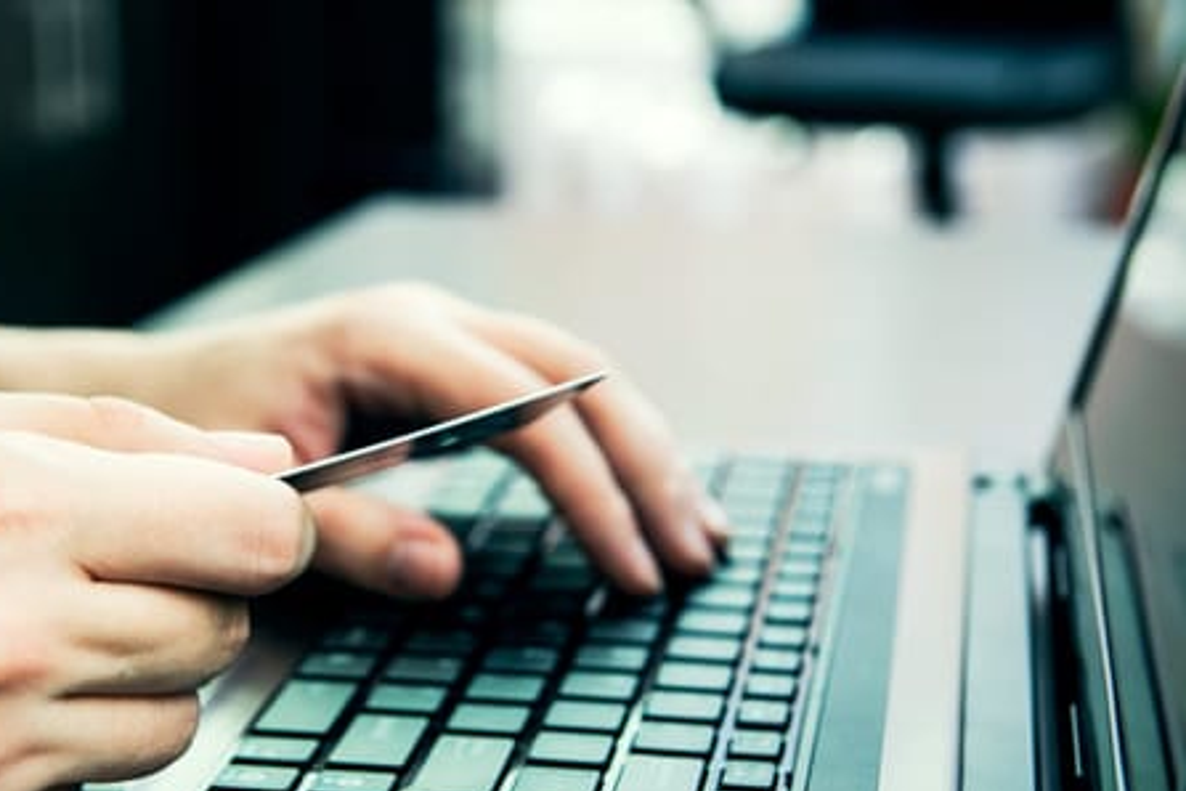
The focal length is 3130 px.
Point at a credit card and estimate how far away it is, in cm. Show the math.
Pixel: (436, 436)
Edge pixels: (290, 484), (603, 375)
Apparent size = sqrt((603 - 290)^2 + (484 - 375)^2) = 331 px
True size: about 6.2 cm
Distance = focal length * true size / apparent size = 3130 * 6.2 / 331 = 58.6 cm
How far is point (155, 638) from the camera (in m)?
0.574
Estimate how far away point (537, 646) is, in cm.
66.9
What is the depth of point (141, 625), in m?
0.571
